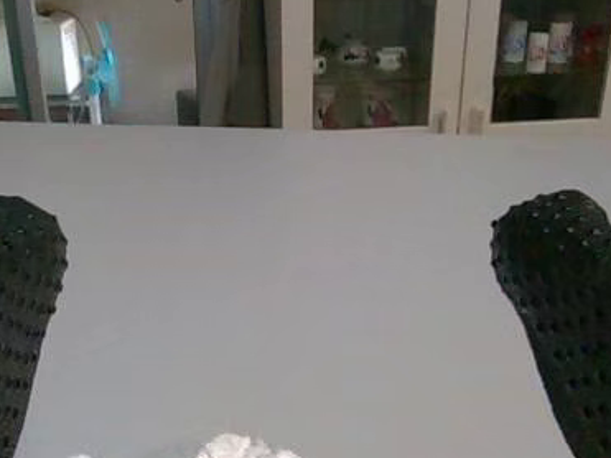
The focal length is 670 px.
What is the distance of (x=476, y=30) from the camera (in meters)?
1.211

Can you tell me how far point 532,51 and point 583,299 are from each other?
1.328 meters

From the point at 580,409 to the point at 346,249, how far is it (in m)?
0.278

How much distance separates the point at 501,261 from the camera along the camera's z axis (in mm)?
106

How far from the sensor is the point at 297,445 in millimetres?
224

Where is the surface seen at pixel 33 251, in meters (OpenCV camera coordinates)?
(-0.036, 0.003, 0.086)

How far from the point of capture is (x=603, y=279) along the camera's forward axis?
3.21 inches

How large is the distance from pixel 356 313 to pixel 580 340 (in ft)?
0.718

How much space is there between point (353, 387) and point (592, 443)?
0.563ft

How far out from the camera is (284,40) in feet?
3.893

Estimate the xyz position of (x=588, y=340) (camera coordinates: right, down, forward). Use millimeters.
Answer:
(34, 13, 85)

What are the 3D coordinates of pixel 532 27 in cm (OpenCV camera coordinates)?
(43.2, -38.8, 128.7)

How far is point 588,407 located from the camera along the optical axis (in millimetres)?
87

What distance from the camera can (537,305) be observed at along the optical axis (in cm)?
9.7

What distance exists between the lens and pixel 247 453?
0.219 metres

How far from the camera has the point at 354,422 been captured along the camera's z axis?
9.28 inches

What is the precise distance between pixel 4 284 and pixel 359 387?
19.3 centimetres
